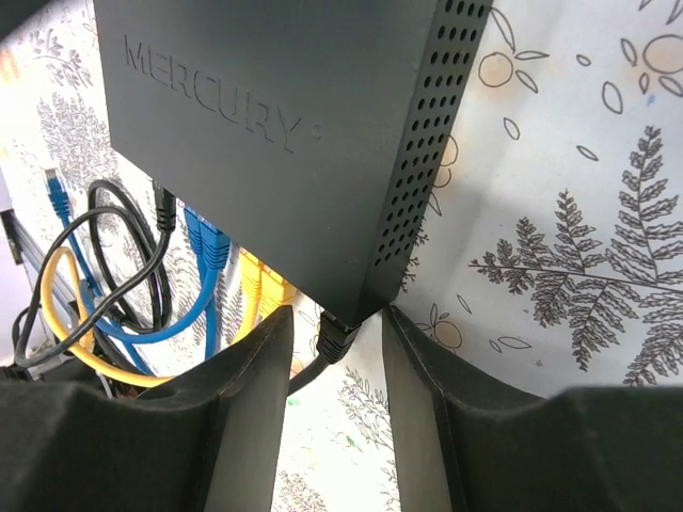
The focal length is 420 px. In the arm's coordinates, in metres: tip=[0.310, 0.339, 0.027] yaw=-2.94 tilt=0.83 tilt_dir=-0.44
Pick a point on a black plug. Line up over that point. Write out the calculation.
Black plug: pixel (336, 339)
Going straight down, the gripper lands at: (338, 314)
Gap right in the picture ≈ 0.000 m
Gap up in the picture ≈ -0.010 m
Picture right, in the arm's axes = (cos(yaw), sin(yaw)) = (cos(-2.94), sin(-2.94)) = (-0.980, -0.200)
Picture up, in the arm's axes = (-sin(yaw), cos(yaw)) = (0.200, -0.980)
Move = gap right * picture right + gap up * picture up = 0.000 * (-0.980, -0.200) + (-0.010) * (0.200, -0.980) = (-0.002, 0.010) m
New position = tip + move = (0.310, 0.339) + (-0.002, 0.010) = (0.308, 0.349) m
Length of the move = sqrt((-0.002)^2 + 0.010^2) = 0.010 m
Lined up before moving (within 0.02 m)? 0.010 < 0.02, so yes
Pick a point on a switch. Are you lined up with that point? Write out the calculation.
Switch: pixel (289, 140)
Going straight down, the gripper lands at: (338, 314)
Gap right in the picture ≈ -0.007 m
Gap up in the picture ≈ 0.061 m
Picture right, in the arm's axes = (cos(yaw), sin(yaw)) = (cos(-2.94), sin(-2.94)) = (-0.980, -0.200)
Picture up, in the arm's axes = (-sin(yaw), cos(yaw)) = (0.200, -0.980)
Move = gap right * picture right + gap up * picture up = -0.007 * (-0.980, -0.200) + 0.061 * (0.200, -0.980) = (0.019, -0.058) m
New position = tip + move = (0.310, 0.339) + (0.019, -0.058) = (0.329, 0.281) m
Length of the move = sqrt(0.019^2 + (-0.058)^2) = 0.061 m
Lined up (within 0.02 m)? 0.061 >= 0.02, so no
